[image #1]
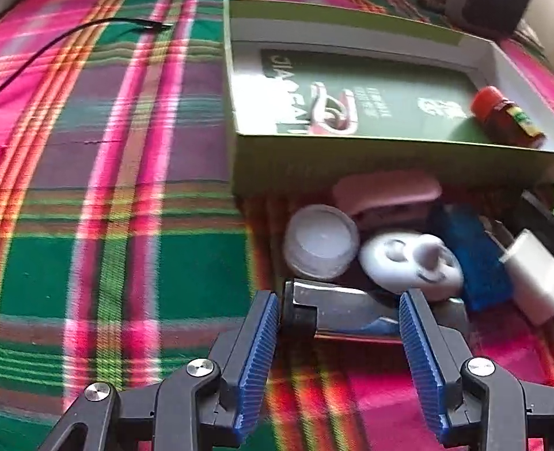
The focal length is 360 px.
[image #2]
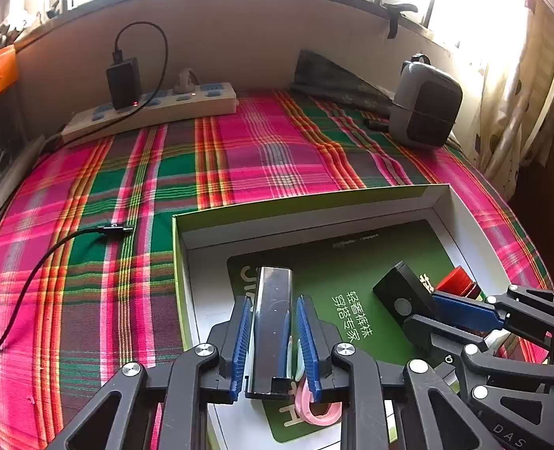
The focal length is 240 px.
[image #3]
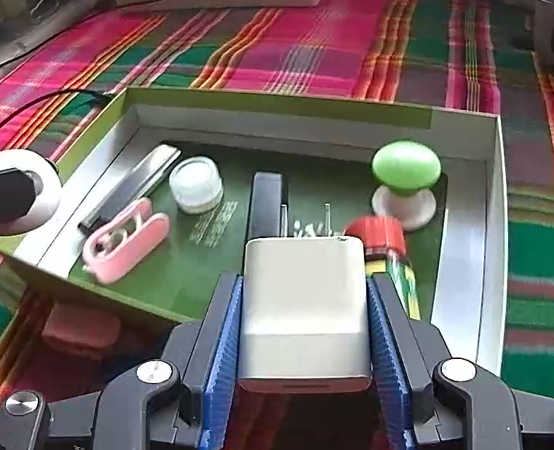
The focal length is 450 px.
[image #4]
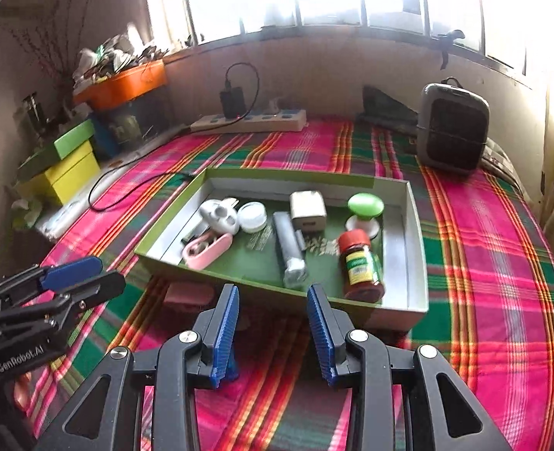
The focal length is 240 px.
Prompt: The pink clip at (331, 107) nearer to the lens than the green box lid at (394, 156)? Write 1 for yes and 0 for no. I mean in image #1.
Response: 0

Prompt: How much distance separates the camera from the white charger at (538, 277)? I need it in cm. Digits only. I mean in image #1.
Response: 13.3

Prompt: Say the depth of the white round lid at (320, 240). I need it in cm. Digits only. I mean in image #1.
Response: 13.3

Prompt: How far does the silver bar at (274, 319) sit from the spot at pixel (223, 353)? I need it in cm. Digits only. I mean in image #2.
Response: 5.3

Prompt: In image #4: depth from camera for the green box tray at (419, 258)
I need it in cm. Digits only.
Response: 16.0

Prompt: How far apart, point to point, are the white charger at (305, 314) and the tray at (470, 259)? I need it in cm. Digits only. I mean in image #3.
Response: 12.8

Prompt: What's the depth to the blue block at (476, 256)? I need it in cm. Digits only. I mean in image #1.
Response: 14.4

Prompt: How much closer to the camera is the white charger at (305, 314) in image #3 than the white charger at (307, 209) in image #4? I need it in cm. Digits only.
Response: 11.6

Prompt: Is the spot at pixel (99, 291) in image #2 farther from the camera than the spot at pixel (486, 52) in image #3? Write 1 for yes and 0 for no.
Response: 0

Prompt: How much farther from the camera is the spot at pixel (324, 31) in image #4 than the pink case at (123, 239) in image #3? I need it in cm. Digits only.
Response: 14.5

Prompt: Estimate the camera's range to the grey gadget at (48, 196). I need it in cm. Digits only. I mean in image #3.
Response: 16.8

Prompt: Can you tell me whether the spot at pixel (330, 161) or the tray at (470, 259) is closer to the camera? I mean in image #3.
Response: tray at (470, 259)

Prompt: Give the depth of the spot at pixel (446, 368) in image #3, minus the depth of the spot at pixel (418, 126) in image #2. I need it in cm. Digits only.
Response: -20.3

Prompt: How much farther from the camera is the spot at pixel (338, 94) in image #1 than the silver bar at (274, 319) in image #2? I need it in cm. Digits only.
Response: 9.0

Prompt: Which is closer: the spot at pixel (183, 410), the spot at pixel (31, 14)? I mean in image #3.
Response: spot at pixel (183, 410)

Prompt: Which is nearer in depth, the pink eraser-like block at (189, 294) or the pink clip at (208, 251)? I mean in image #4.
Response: pink eraser-like block

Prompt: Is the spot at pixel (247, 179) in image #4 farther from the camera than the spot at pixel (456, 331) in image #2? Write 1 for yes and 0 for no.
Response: 1

